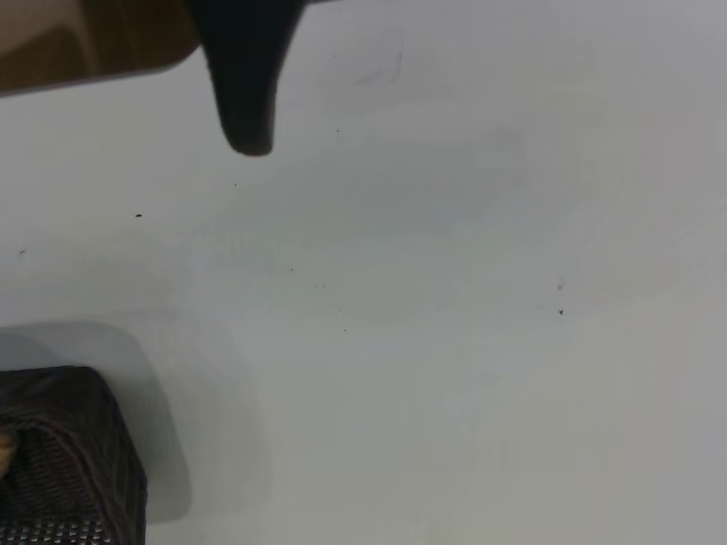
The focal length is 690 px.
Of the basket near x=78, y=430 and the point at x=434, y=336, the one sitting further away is the point at x=434, y=336.
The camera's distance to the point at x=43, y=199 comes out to 45.9 cm.
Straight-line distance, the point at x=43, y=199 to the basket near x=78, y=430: 15.3 cm.
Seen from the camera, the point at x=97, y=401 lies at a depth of 49.1 cm.
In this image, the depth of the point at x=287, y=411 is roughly 53.7 cm.
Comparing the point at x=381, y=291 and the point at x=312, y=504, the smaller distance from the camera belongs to the point at x=381, y=291.
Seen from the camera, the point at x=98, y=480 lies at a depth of 43.2 cm.
